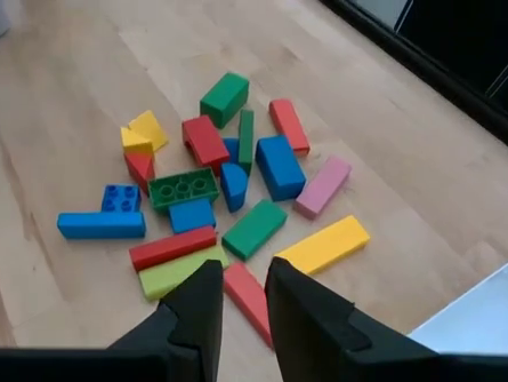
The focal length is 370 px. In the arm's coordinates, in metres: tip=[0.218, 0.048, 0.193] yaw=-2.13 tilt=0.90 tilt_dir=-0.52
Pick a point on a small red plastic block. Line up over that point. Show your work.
Small red plastic block: at (167, 249)
Spot straight below the gripper: (240, 367)
Offset right in the image ~ -0.060 m
Offset up in the image ~ 0.091 m
Image right, in the arm's axes = (cos(yaw), sin(yaw)) = (cos(-2.13), sin(-2.13)) = (-0.531, -0.848)
Image up, in the arm's axes = (-sin(yaw), cos(yaw)) = (0.848, -0.531)
Move = offset right * image right + offset up * image up = -0.060 * (-0.531, -0.848) + 0.091 * (0.848, -0.531) = (0.109, 0.003) m
New position = tip + move = (0.218, 0.048) + (0.109, 0.003) = (0.327, 0.051) m
Length of the move = sqrt(0.109**2 + 0.003**2) = 0.109 m
Lined up before the move (within 0.02 m)? 0.109 >= 0.02, so no
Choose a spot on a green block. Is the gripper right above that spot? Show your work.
Green block: at (252, 230)
Spot straight below the gripper: (240, 367)
Offset right in the image ~ 0.016 m
Offset up in the image ~ 0.116 m
Image right, in the arm's axes = (cos(yaw), sin(yaw)) = (cos(-2.13), sin(-2.13)) = (-0.531, -0.848)
Image up, in the arm's axes = (-sin(yaw), cos(yaw)) = (0.848, -0.531)
Move = offset right * image right + offset up * image up = 0.016 * (-0.531, -0.848) + 0.116 * (0.848, -0.531) = (0.090, -0.075) m
New position = tip + move = (0.218, 0.048) + (0.090, -0.075) = (0.308, -0.027) m
Length of the move = sqrt(0.090**2 + (-0.075)**2) = 0.117 m
Lined up (within 0.02 m)? 0.117 >= 0.02, so no
